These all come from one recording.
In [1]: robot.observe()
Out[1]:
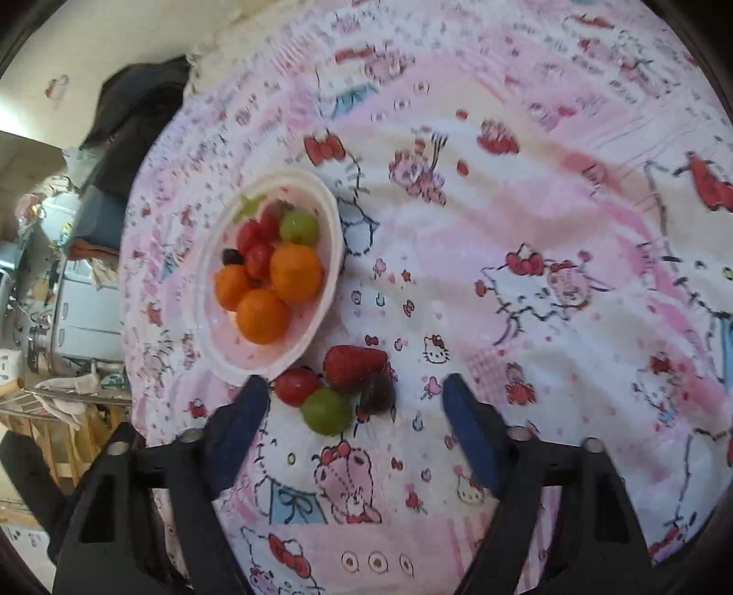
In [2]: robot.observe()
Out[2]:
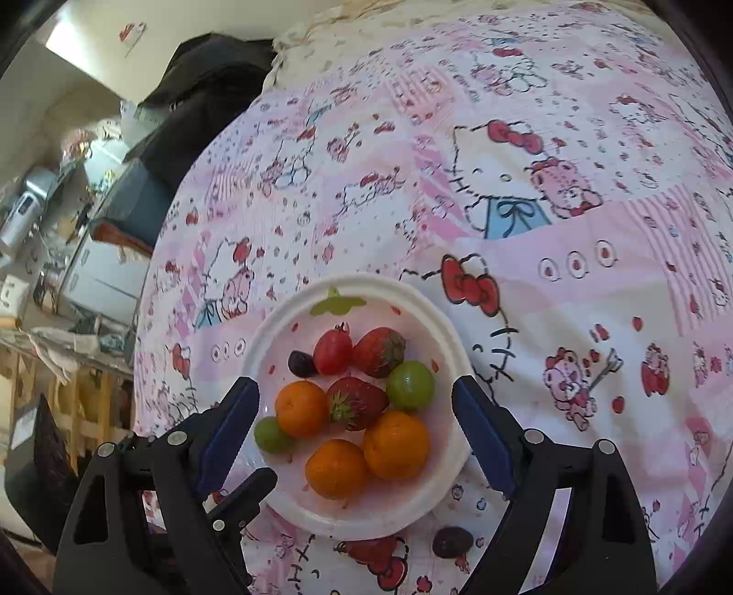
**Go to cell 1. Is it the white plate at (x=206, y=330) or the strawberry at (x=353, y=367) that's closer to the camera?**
the strawberry

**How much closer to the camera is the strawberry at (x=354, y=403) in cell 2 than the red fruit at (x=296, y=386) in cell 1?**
0.031 m

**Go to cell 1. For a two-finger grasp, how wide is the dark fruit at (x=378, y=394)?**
approximately 0.020 m

